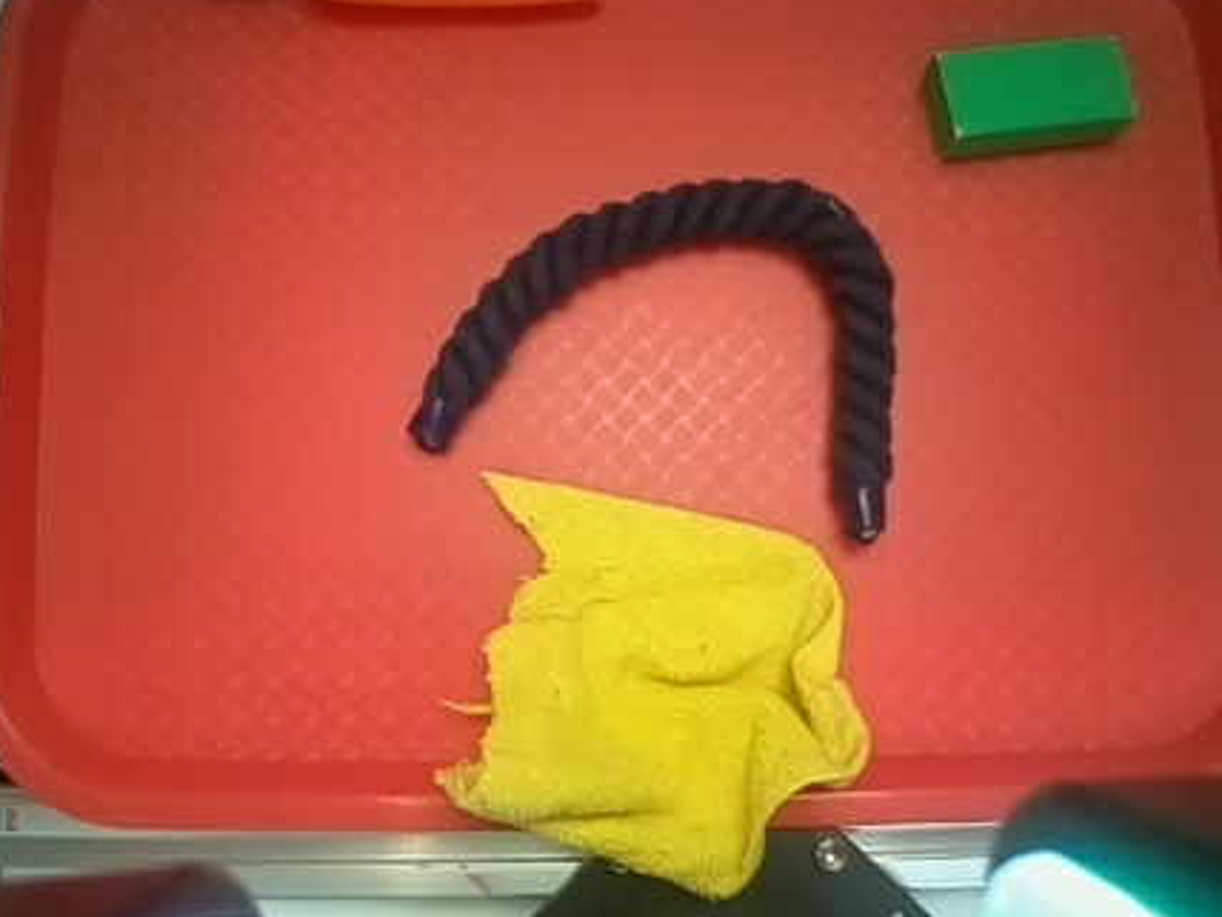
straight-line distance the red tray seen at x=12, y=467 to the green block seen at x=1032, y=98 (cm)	34.2
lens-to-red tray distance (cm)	28.6
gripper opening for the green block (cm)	3.4
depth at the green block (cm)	28.9
